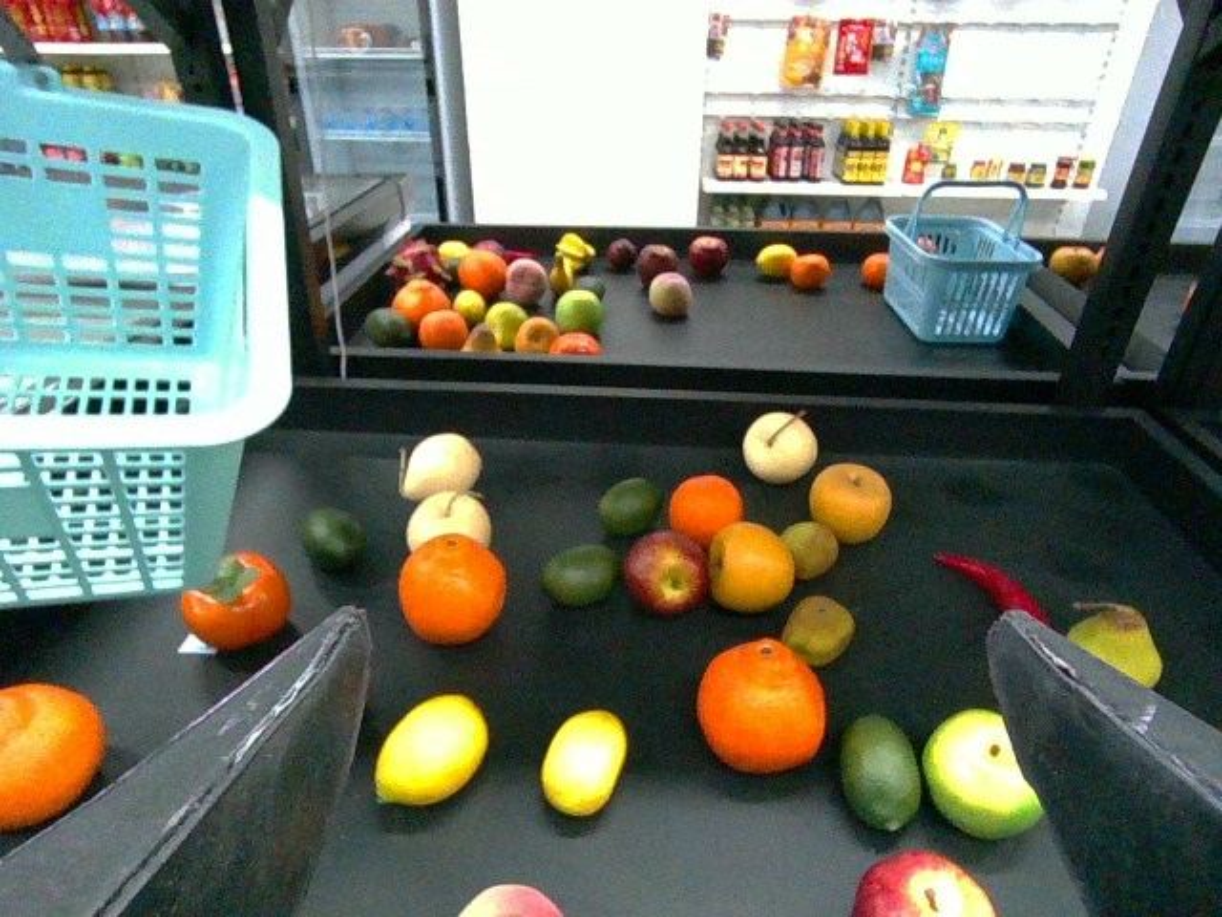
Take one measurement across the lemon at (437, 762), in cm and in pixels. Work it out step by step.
Actual size: about 6.5 cm
Edge pixels: (398, 723), (461, 786)
Size in pixels = sqrt((461 - 398)^2 + (786 - 723)^2) = 89 px
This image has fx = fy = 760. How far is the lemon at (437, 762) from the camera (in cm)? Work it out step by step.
Depth = focal length * actual size / size in pixels = 760 * 6.5 / 89 = 55.5 cm
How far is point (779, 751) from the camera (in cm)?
55.0
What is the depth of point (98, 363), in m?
0.530
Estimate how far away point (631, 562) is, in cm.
71.6
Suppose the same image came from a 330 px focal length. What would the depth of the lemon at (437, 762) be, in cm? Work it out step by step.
Depth = focal length * actual size / size in pixels = 330 * 6.5 / 89 = 24.1 cm
